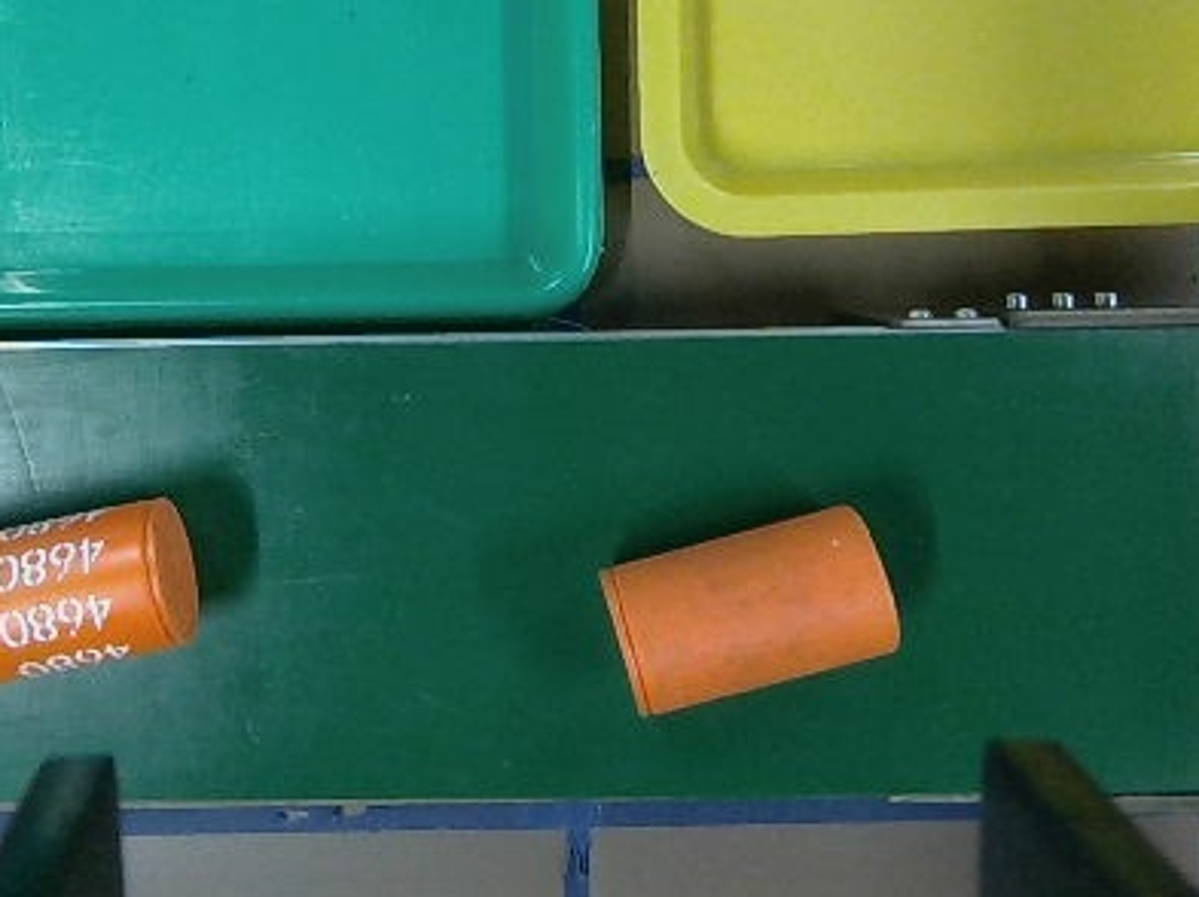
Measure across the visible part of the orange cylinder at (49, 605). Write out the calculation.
Actual span ≈ 4.5 cm
Edge pixels: (33, 525), (62, 669)
Span in the image = √((62 − 33)² + (669 − 525)²) = 147 px
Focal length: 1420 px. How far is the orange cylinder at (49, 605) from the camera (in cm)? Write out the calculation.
Depth = focal length × actual span ÷ span in the image = 1420 × 4.5 ÷ 147 = 43.5 cm
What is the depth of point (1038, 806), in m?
0.131
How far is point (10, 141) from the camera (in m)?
0.523
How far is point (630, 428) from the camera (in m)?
0.455
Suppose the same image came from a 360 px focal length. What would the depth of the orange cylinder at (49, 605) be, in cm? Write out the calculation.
Depth = focal length × actual span ÷ span in the image = 360 × 4.5 ÷ 147 = 11.0 cm
